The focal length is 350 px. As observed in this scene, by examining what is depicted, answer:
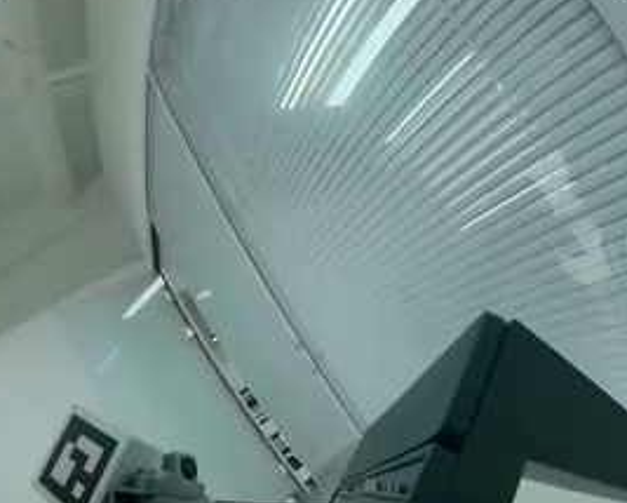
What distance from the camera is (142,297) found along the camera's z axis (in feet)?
10.14

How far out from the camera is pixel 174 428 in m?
2.67

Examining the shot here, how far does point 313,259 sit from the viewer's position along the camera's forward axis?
92.9cm

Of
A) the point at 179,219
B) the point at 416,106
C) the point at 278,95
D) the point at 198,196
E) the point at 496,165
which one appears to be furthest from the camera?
the point at 179,219

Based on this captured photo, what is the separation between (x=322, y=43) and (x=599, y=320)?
660 mm

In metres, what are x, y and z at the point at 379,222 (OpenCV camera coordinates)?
(0.123, -0.059, 0.688)

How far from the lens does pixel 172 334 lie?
302.4 centimetres

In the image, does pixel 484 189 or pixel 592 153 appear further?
pixel 484 189

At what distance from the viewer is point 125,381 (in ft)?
8.95

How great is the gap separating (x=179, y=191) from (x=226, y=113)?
2.244 feet

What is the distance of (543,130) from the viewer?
1.270 ft

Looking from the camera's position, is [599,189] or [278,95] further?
[278,95]

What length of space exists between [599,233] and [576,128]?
134 millimetres

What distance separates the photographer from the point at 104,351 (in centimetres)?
278.7

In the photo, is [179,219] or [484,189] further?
[179,219]

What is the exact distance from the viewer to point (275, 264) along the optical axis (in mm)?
1105

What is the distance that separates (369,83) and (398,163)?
0.467ft

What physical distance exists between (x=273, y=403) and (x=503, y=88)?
1.74m

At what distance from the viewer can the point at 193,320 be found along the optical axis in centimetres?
308.3

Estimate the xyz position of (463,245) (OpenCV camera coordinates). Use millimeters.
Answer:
(236, -17, 542)

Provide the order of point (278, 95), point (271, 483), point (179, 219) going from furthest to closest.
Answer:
point (271, 483), point (179, 219), point (278, 95)

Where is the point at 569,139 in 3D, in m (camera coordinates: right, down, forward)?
(0.291, -0.154, 0.362)

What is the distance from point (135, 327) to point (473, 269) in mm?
3042
